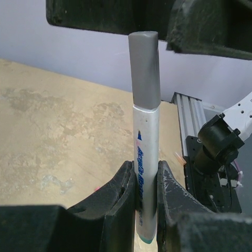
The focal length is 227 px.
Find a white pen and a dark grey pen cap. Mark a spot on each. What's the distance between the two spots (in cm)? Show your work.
White pen: at (146, 157), depth ~ 10.8 cm
Dark grey pen cap: at (145, 70), depth ~ 9.1 cm
Gap in the image plane ~ 3.7 cm
Depth gap = 10.8 - 9.1 = 1.7 cm
Straight-line distance = sqrt(gap in the image plane**2 + depth gap**2) = sqrt(3.7**2 + 1.7**2) = 4.1 cm
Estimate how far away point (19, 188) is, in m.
0.389
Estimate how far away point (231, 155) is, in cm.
45.9
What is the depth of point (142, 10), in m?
0.129
